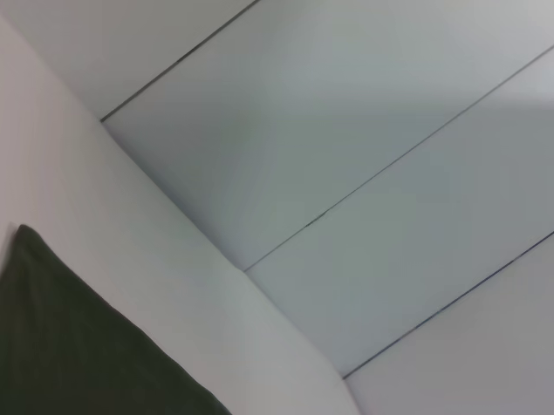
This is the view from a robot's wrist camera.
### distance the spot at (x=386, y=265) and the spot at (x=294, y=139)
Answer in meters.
Approximately 0.324 meters.

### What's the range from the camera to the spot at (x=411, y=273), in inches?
Approximately 40.8 inches.

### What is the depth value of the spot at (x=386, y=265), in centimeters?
Approximately 101.6 centimeters.

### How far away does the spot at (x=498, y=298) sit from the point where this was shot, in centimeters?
Approximately 105.3 centimeters.

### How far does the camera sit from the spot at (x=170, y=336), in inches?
Approximately 20.5 inches.

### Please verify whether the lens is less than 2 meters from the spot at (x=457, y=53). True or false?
True.

